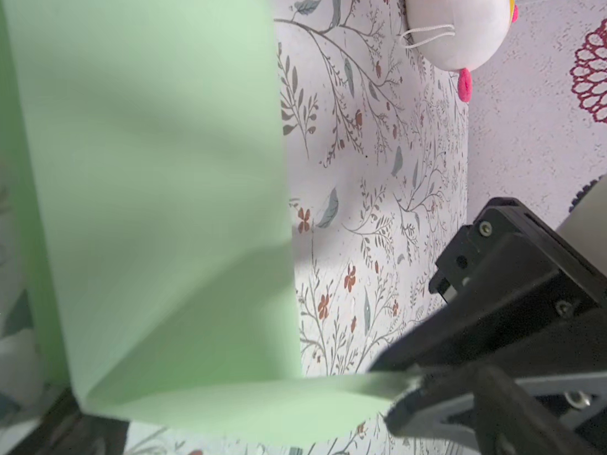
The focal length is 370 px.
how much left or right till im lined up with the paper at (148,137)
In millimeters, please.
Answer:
Should be 42 mm left.
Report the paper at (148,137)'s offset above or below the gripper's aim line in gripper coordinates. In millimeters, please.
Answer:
Go 50 mm up.
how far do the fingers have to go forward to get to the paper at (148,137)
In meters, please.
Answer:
Looks like 0.036 m.
